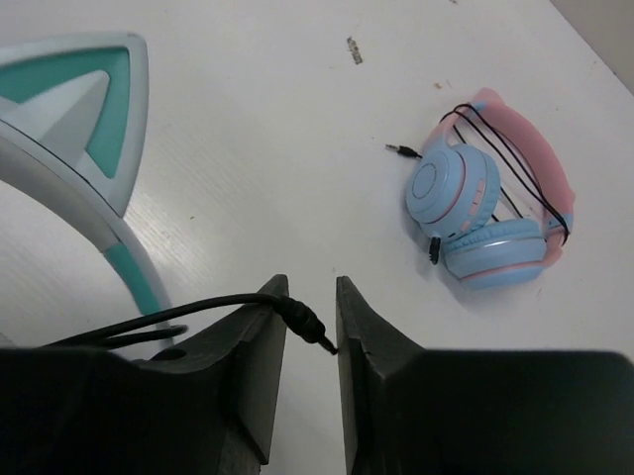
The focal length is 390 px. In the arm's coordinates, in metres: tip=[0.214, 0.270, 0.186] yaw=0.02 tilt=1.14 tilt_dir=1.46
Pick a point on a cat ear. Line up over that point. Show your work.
Cat ear: at (73, 91)
Where the gripper would land: (255, 310)
Gap right in the image ~ -0.074 m
Gap up in the image ~ 0.039 m
Image right, in the arm's axes = (cos(yaw), sin(yaw)) = (cos(0.02), sin(0.02)) = (1.000, 0.020)
Image up, in the arm's axes = (-sin(yaw), cos(yaw)) = (-0.020, 1.000)
Move = gap right * image right + gap up * image up = -0.074 * (1.000, 0.020) + 0.039 * (-0.020, 1.000) = (-0.075, 0.038) m
Goal = tip + move = (0.214, 0.270) + (-0.075, 0.038) = (0.139, 0.308) m
Length of the move = sqrt((-0.075)**2 + 0.038**2) = 0.084 m
Already lined up (within 0.02 m)? 0.084 >= 0.02, so no
